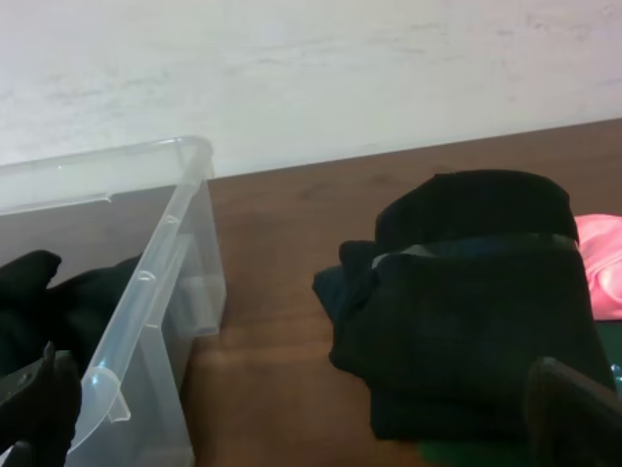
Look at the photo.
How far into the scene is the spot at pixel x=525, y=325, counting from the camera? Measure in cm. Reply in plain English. Along the camera's viewing axis, the spot at pixel x=525, y=325 is 20.7cm out.
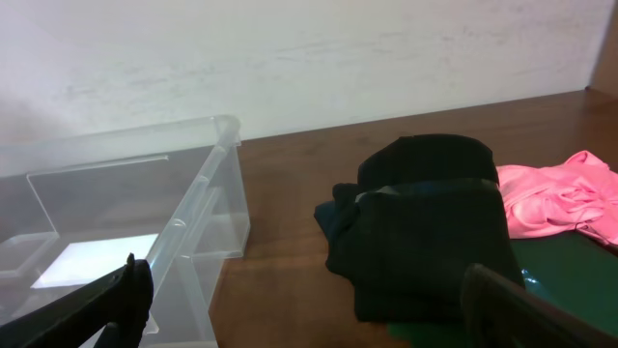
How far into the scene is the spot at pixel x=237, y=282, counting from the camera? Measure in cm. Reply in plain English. Along the camera's viewing axis, the spot at pixel x=237, y=282 is 31.9cm out.
